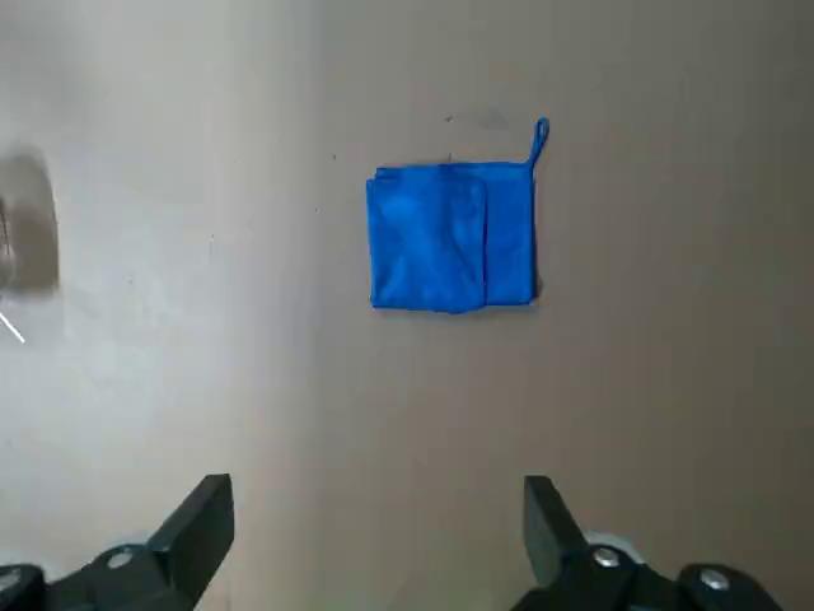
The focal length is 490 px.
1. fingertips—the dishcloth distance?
Distance from the claw tips to the dishcloth is estimated at 37.6 cm.
